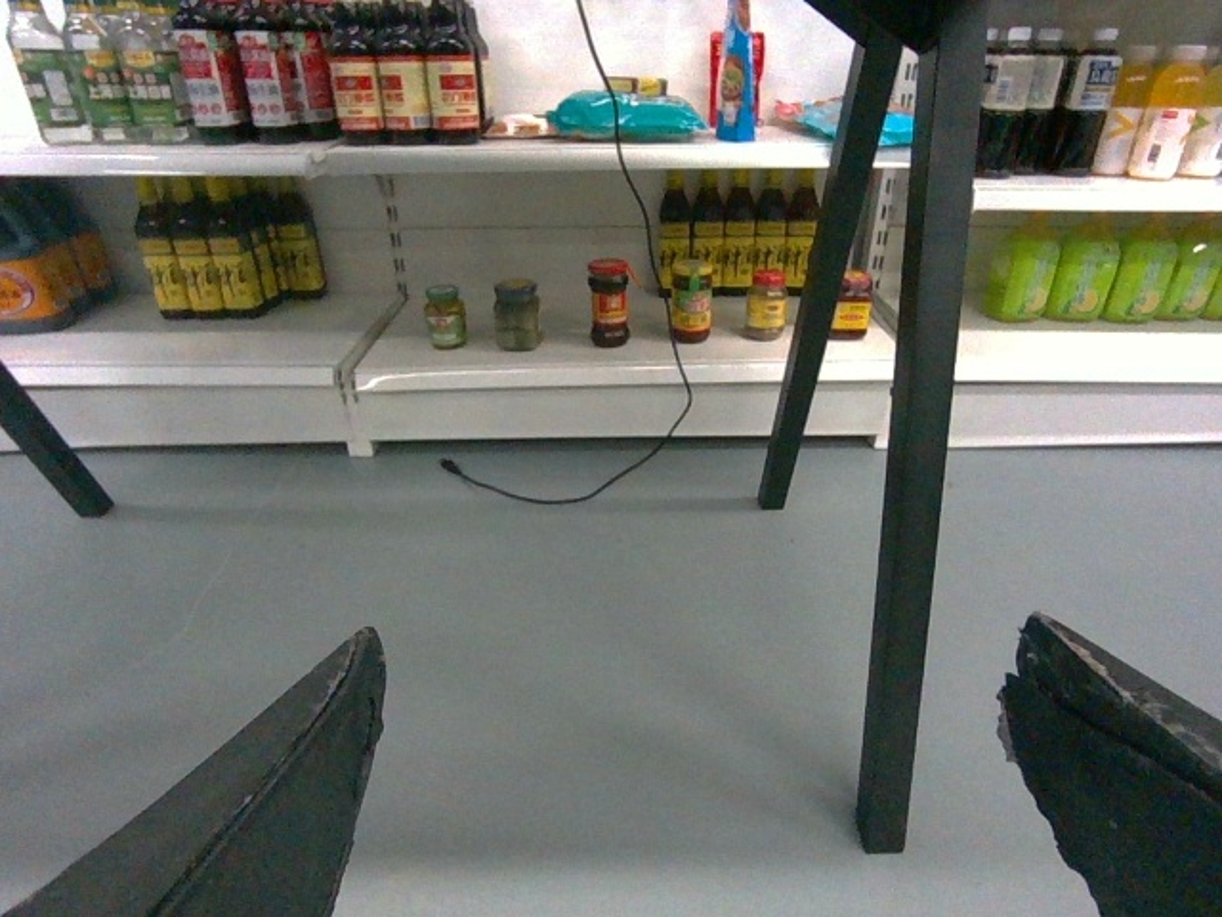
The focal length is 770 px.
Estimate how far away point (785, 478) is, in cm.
114.7
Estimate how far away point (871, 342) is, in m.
1.324
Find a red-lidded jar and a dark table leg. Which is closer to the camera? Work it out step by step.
Red-lidded jar: pixel (608, 272), depth ≈ 124.7 cm
Dark table leg: pixel (948, 85), depth ≈ 50.8 cm
Depths: 50.8 < 124.7
Answer: dark table leg
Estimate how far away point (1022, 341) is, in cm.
133.9
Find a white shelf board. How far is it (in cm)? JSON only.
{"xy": [1024, 191], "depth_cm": 117.0}
